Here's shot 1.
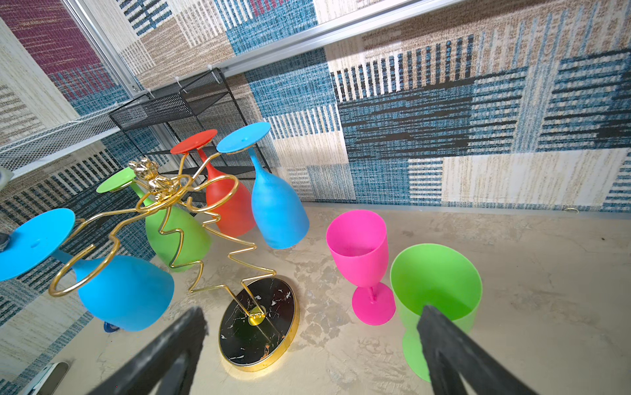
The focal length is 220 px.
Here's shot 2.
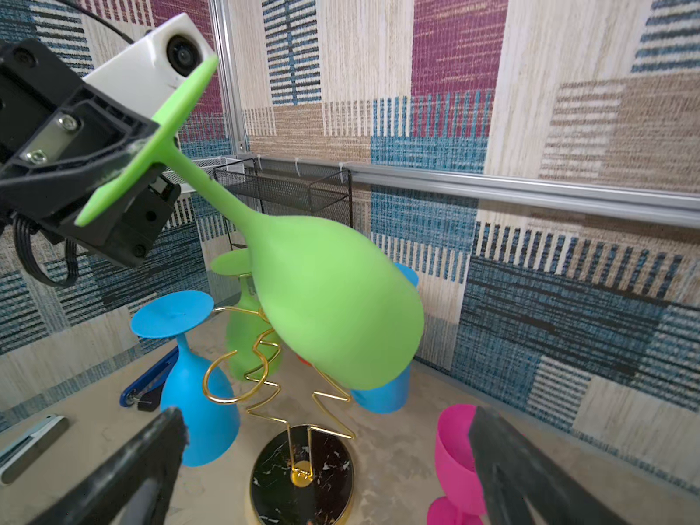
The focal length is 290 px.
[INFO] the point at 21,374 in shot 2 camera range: 0.550 meters
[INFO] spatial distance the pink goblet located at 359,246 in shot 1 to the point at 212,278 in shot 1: 0.399 meters
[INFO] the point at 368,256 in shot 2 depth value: 0.175 meters
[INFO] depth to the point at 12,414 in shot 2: 0.551 meters
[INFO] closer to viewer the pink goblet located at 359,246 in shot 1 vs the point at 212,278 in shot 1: The pink goblet located at 359,246 in shot 1
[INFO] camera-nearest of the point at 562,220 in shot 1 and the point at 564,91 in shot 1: The point at 564,91 in shot 1
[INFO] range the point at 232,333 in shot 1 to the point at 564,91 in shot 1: 0.665 meters
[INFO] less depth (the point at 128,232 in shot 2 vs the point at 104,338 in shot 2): The point at 128,232 in shot 2
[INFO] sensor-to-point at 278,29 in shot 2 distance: 0.621 meters
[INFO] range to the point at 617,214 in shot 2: 0.378 meters
